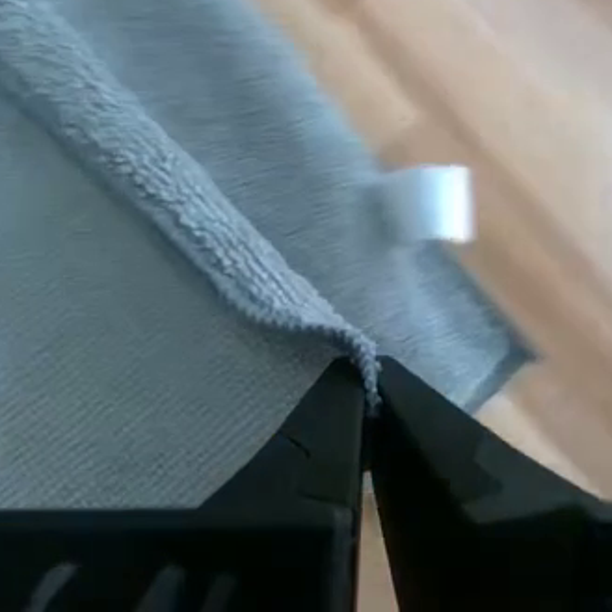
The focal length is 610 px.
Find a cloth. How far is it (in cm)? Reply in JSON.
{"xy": [43, 175], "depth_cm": 16.8}
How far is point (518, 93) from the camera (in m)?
0.210
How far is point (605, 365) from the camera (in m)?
0.183
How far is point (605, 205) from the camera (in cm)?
20.1
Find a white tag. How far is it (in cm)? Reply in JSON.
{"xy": [426, 190], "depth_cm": 18.5}
